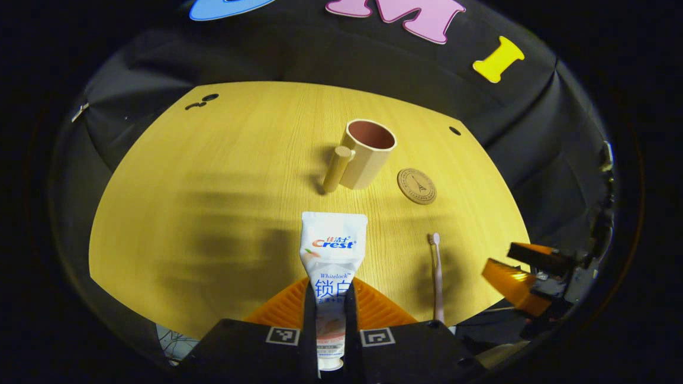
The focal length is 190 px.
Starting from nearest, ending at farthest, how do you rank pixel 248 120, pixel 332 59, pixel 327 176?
pixel 327 176, pixel 248 120, pixel 332 59

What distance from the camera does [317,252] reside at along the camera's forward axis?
0.12 meters

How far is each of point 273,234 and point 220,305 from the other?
0.14 m

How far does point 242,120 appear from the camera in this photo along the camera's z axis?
35.4 cm

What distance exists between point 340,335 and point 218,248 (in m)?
0.20

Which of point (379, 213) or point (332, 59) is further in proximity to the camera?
point (332, 59)

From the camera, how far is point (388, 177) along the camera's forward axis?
35.3 centimetres

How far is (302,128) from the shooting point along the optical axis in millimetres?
377

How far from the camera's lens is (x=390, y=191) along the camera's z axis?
33.2 cm

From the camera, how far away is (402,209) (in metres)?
0.32

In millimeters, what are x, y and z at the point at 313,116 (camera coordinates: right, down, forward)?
(-63, -203, 415)

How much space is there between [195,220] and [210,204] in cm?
3.8

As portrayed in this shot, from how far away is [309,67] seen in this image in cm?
45.8

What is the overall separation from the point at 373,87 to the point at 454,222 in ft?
1.73

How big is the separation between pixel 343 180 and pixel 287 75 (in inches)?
18.48

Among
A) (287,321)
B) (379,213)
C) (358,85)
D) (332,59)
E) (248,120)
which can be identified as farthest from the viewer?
(358,85)

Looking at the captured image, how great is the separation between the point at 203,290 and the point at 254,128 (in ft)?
1.15

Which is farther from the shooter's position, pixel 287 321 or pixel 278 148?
pixel 278 148

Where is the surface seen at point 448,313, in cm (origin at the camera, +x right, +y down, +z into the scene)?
(17.9, 22.3, 21.1)

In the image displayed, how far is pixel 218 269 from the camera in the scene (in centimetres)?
18.6

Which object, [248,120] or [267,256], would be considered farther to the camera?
[248,120]

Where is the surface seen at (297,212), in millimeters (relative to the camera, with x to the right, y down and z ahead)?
(-62, 34, 264)

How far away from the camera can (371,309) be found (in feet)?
0.30
